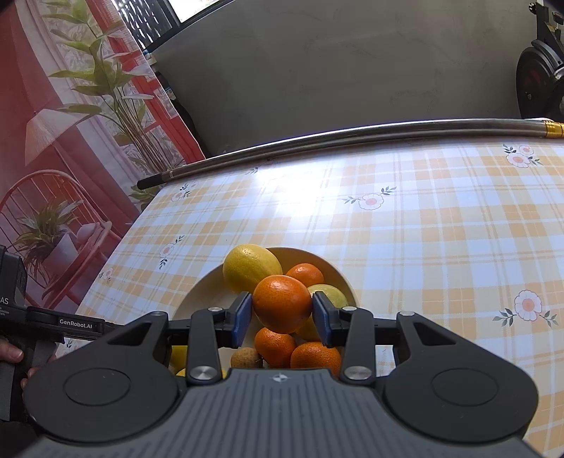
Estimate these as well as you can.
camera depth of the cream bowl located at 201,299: 28 centimetres
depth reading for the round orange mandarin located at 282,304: 13 centimetres
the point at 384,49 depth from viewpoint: 98 centimetres
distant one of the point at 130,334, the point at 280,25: The point at 280,25
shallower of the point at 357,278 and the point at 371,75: The point at 357,278
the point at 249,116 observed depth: 152 centimetres
